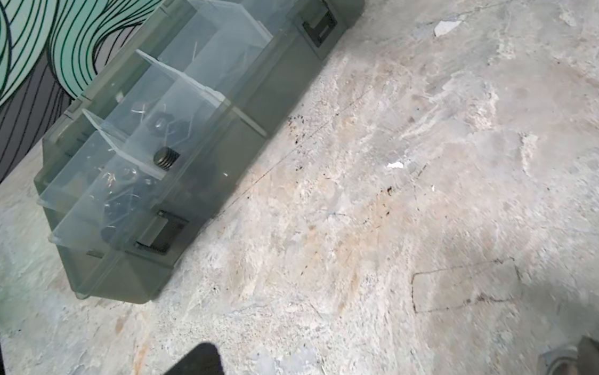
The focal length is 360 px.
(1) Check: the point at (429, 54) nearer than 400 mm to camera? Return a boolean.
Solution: true
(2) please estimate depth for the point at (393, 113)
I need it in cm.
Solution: approx. 24.2 cm
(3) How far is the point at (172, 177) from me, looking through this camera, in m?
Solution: approx. 0.278 m
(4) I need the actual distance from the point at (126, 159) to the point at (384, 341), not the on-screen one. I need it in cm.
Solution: approx. 24.0 cm
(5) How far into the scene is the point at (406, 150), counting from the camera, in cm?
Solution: approx. 22.2 cm
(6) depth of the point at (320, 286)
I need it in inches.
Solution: approx. 8.7 in
